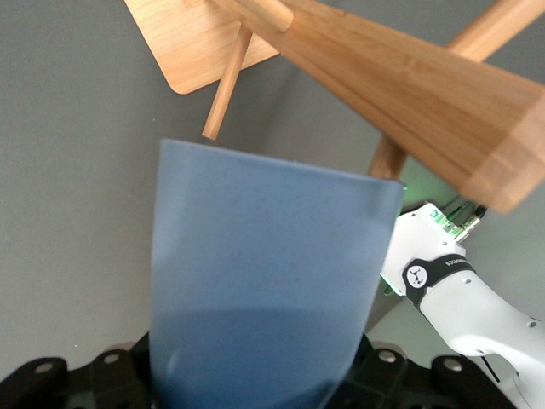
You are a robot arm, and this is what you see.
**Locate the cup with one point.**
column 263, row 280

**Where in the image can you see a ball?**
not in this picture

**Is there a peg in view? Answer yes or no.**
yes

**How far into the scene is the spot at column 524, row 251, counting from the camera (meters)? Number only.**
0.761

